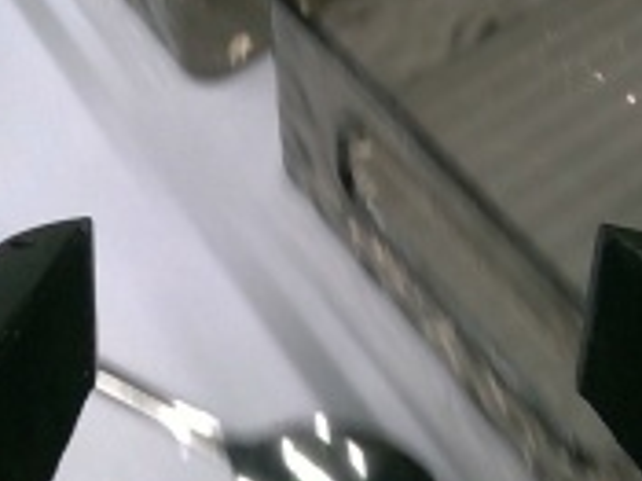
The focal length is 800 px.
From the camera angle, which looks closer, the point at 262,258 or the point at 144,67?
the point at 262,258

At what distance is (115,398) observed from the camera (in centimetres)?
20.1

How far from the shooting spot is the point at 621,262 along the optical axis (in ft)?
0.31

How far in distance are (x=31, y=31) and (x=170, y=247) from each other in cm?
10.0

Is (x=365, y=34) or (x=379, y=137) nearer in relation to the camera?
(x=379, y=137)

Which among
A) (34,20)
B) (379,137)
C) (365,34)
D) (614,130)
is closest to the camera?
(379,137)

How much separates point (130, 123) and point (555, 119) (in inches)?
5.04

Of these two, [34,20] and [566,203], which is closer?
[566,203]

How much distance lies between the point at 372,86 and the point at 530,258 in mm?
44

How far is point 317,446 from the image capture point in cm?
18.5

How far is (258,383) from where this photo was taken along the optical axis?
202 mm

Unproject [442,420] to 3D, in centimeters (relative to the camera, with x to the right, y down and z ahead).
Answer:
(2.9, 4.3, 19.8)

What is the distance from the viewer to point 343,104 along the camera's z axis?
0.17m

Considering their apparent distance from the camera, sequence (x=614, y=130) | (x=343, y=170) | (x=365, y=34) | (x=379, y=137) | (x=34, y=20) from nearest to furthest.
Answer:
(x=379, y=137) < (x=343, y=170) < (x=365, y=34) < (x=614, y=130) < (x=34, y=20)

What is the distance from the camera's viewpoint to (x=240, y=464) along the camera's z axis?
0.19m

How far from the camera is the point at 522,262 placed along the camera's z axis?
0.14 meters

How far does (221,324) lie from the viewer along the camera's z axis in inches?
8.26

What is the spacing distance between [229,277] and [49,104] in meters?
0.09

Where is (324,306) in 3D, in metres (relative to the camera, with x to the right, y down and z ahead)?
(0.001, 0.017, 0.212)

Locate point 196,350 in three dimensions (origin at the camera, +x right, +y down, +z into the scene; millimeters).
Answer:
(-33, 28, 207)

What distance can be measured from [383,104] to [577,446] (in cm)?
7.6

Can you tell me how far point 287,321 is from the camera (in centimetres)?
21.0

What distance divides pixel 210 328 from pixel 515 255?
0.10 metres
